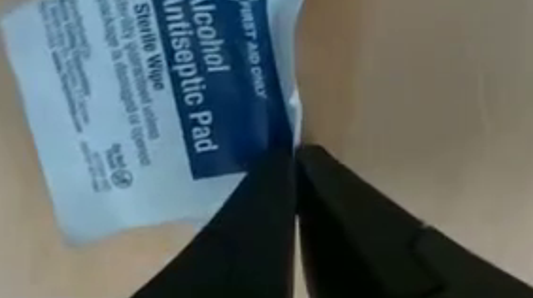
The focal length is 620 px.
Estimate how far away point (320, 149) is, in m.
0.102
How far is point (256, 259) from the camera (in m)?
0.068
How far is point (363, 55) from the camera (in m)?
0.095
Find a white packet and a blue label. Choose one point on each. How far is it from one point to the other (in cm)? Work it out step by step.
White packet: at (150, 46), depth ≈ 9.4 cm
Blue label: at (212, 16), depth ≈ 9.3 cm
Offset across the image ≈ 1.1 cm
Depth offset = 9.4 - 9.3 = 0.1 cm
Distance = √(offset across the image² + depth offset²) = √(1.1² + 0.1²) = 1.1 cm
